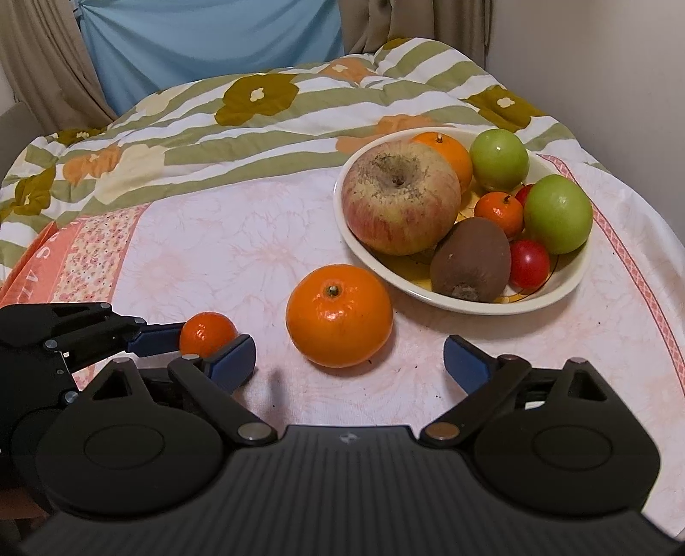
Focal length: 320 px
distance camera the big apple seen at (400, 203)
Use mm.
165 millimeters
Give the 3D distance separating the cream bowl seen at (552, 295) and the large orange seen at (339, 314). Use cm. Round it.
12 centimeters
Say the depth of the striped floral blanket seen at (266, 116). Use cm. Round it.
74 centimeters
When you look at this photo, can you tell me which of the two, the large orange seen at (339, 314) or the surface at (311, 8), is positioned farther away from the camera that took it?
the surface at (311, 8)
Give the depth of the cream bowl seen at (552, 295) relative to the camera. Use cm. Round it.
16 centimeters
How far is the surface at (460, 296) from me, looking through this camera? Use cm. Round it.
17 centimeters
